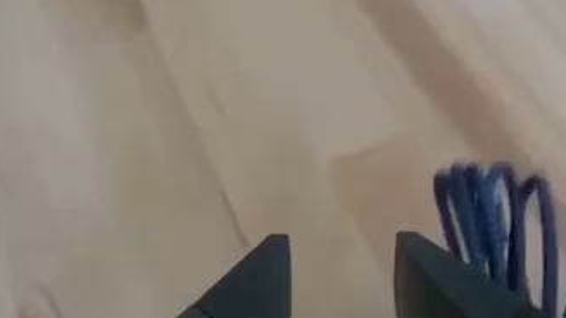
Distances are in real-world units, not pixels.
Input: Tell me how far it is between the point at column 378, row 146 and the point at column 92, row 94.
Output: 13.7cm
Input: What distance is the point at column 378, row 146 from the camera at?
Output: 26.1cm
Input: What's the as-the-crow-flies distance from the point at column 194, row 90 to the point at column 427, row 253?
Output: 19.5cm
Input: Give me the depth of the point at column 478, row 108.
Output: 27.5cm
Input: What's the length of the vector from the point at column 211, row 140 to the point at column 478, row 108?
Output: 13.2cm
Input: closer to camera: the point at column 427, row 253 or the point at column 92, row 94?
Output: the point at column 427, row 253
